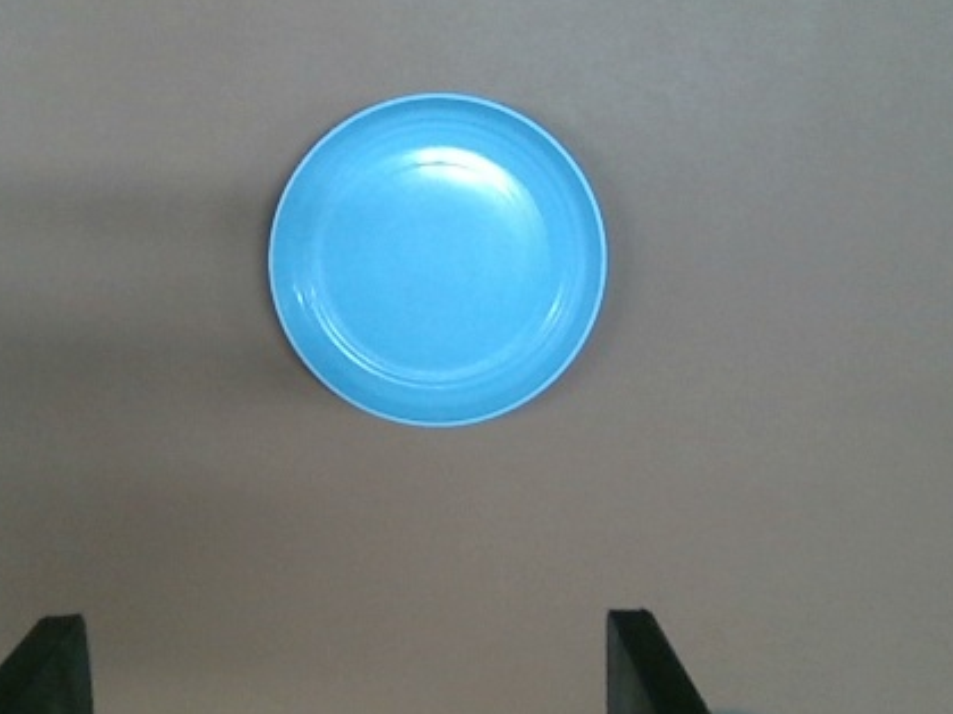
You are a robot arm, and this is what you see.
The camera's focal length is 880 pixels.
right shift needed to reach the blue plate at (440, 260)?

yes

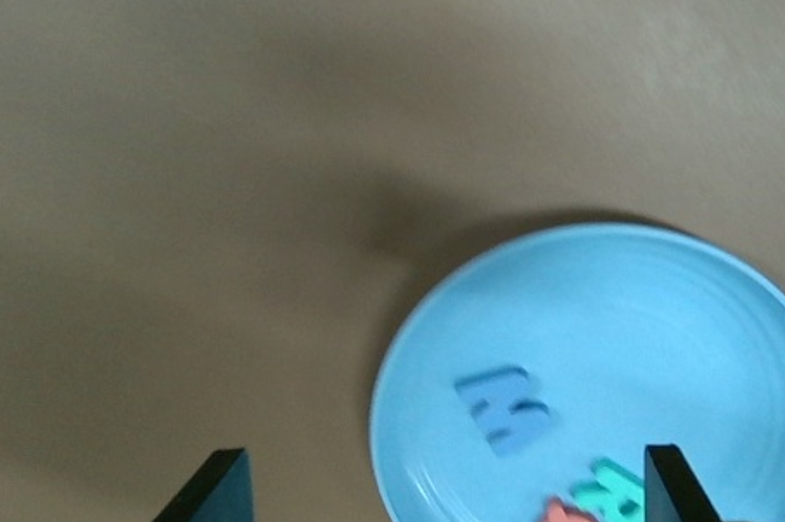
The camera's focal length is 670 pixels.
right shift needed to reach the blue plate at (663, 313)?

yes

